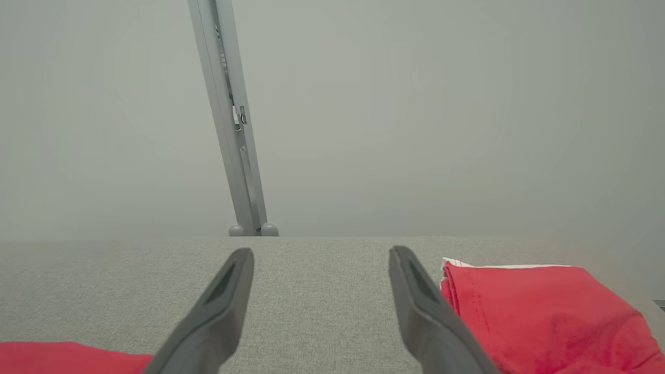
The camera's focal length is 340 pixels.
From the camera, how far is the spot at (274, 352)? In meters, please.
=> It's roughly 0.254 meters from the lens.
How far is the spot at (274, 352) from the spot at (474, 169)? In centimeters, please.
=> Roughly 54.1 centimeters in a straight line.
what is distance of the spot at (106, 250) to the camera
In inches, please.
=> The camera is 17.5 inches from the spot at (106, 250).
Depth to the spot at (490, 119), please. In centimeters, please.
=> Its depth is about 62.8 centimeters.
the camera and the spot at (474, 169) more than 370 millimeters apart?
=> Yes
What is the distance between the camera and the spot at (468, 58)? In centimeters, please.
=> Looks like 59.8 centimeters.
